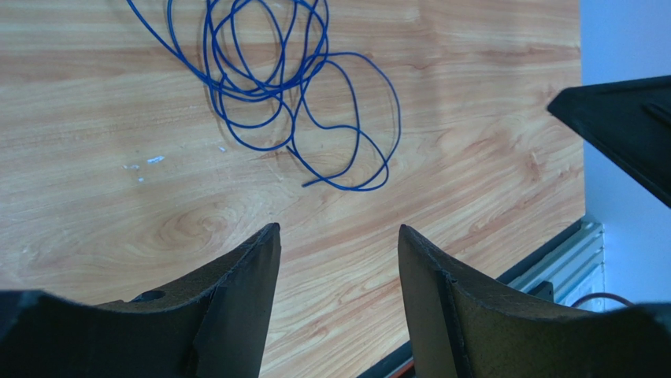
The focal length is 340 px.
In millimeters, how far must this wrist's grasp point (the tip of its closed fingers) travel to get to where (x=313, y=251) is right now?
112

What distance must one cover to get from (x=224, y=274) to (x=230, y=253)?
0.74 inches

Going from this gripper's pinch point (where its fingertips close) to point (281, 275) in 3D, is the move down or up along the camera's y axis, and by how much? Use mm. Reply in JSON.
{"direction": "down", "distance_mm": 41}

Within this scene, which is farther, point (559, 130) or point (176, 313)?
point (559, 130)

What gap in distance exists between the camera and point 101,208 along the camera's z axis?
179 mm

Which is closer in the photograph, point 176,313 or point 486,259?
point 176,313

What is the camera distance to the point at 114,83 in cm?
17.8

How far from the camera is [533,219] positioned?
1.473 feet

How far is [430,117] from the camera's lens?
320 millimetres

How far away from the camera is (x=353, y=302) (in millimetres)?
282

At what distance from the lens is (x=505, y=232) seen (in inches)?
16.19

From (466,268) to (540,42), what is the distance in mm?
449

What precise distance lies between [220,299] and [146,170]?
0.475ft

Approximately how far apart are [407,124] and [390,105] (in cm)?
2.6

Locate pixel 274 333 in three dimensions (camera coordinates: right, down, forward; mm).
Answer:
(-48, 101, 243)

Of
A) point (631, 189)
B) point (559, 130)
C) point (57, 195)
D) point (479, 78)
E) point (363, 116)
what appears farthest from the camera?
point (631, 189)

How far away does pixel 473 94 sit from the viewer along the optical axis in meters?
0.356

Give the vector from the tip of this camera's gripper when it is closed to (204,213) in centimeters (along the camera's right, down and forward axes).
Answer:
(-8.3, -0.5, 6.0)

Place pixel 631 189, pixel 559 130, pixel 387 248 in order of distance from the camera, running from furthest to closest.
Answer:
pixel 631 189
pixel 559 130
pixel 387 248

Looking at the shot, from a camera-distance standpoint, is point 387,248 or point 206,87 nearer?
point 206,87

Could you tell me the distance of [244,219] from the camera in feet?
0.736

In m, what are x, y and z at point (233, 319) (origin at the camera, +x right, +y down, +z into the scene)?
(-0.027, 0.032, 0.085)

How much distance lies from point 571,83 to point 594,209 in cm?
23.2

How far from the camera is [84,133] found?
0.172 m

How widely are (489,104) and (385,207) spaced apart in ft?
0.604

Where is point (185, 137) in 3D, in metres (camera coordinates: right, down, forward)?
(-0.092, -0.032, 0.200)

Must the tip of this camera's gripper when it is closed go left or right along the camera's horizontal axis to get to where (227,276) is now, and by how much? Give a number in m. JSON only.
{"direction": "left", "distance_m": 0.029}
